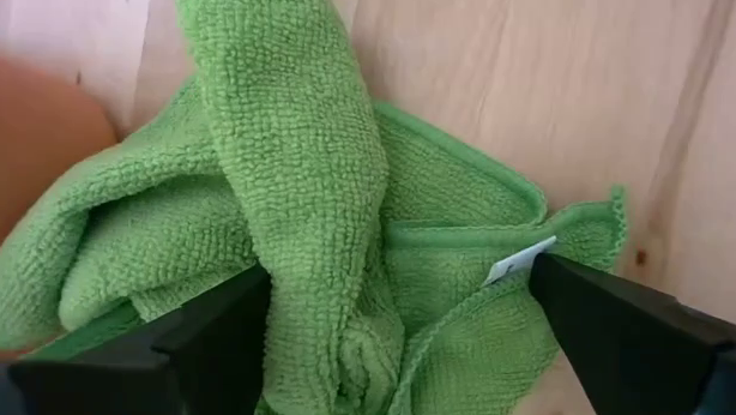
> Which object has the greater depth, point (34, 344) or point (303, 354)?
point (34, 344)
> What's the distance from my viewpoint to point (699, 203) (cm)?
10
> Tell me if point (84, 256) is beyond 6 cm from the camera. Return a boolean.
true
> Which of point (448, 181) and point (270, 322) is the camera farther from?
point (448, 181)
